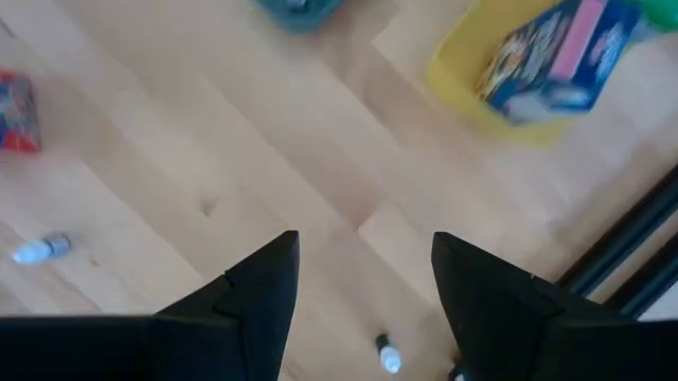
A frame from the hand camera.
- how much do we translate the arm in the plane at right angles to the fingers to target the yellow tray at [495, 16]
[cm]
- right: 14.5 centimetres, up: 9.7 centimetres
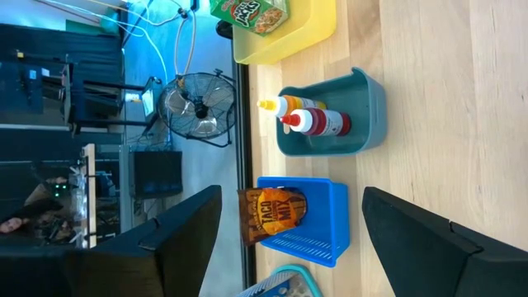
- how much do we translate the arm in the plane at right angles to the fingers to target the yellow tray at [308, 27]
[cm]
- right: 4.8 centimetres, up: 9.1 centimetres
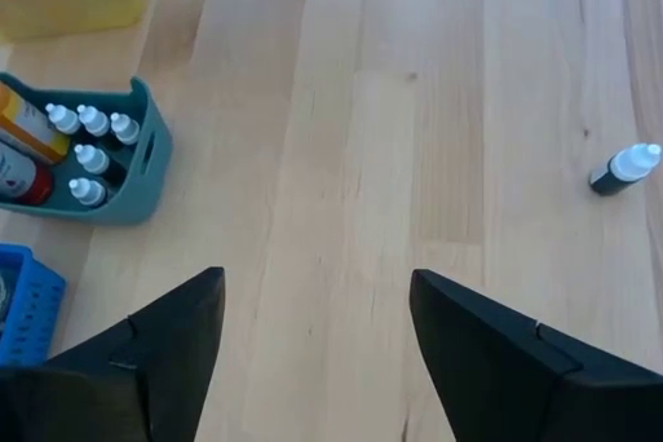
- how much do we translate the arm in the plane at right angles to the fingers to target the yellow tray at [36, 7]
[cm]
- left: 22.0 centimetres, up: 10.1 centimetres
